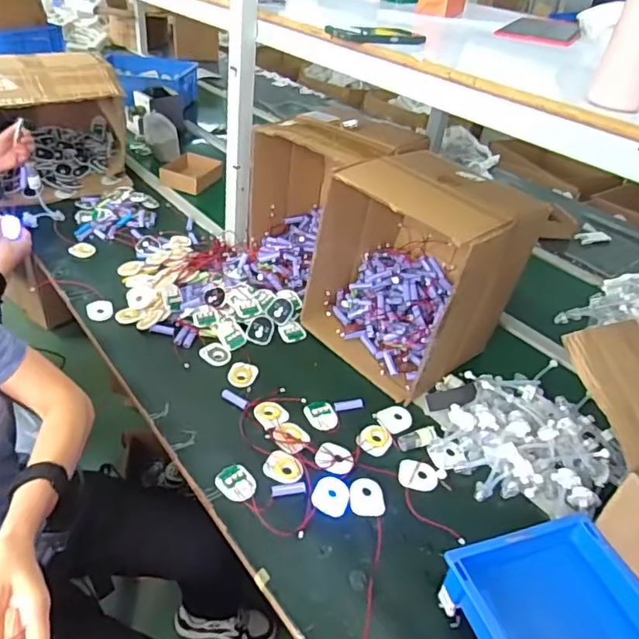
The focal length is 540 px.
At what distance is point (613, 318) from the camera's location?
46.72 inches

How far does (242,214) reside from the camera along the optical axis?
4.353 ft

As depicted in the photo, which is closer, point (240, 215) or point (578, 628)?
point (578, 628)

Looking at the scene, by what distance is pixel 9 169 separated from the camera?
125.3cm

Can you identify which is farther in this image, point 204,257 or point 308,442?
point 204,257

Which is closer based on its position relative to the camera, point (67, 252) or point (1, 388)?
point (1, 388)

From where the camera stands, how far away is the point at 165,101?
2.034m

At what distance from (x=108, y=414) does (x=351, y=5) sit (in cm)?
160.6

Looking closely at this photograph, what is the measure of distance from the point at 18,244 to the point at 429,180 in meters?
0.955

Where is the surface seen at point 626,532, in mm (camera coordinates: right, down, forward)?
(387, 267, 729)

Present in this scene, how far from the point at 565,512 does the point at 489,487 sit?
0.117m

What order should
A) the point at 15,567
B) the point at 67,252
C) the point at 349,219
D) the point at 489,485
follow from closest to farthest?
the point at 15,567
the point at 489,485
the point at 349,219
the point at 67,252

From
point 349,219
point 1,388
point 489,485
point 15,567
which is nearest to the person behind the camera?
point 15,567

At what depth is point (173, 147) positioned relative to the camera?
1824 mm

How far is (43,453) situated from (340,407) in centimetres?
50.7

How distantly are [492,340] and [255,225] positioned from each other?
24.25 inches

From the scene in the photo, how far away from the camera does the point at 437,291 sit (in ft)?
3.695

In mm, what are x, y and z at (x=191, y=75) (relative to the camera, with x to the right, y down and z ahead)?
(-598, -1143, 2398)

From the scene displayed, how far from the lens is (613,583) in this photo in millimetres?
727

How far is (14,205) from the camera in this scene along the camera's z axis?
1313 mm

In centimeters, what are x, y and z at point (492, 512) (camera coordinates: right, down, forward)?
(26.5, 29.6, 87.5)

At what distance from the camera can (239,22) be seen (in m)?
1.037

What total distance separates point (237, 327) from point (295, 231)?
42.2 cm
